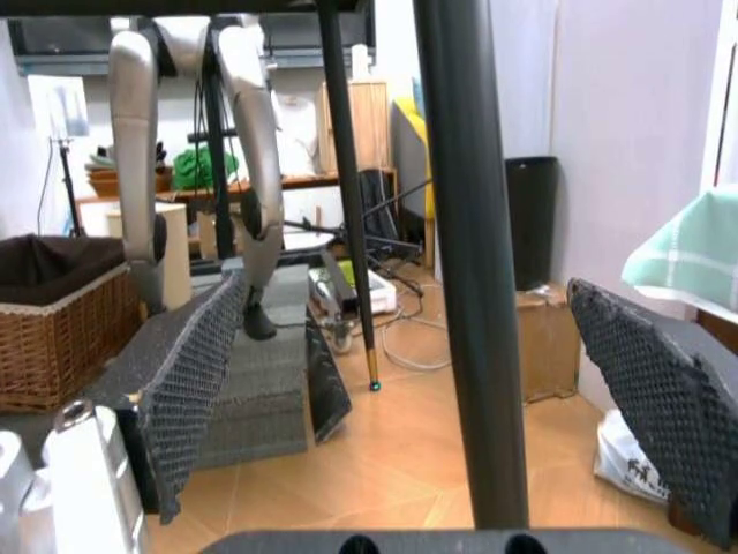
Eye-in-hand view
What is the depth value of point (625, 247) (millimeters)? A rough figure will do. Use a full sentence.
Point (625, 247) appears at a camera distance of 790 mm.
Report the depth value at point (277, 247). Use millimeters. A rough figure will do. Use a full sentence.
By my estimate, point (277, 247) is 953 mm from the camera.
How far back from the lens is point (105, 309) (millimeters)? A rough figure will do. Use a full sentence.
The camera sees point (105, 309) at a depth of 945 mm.
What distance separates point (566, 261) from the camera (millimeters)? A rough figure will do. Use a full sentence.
The depth at point (566, 261) is 956 mm.
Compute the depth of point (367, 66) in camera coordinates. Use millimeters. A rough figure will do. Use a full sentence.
The estimated depth of point (367, 66) from the camera is 2208 mm.
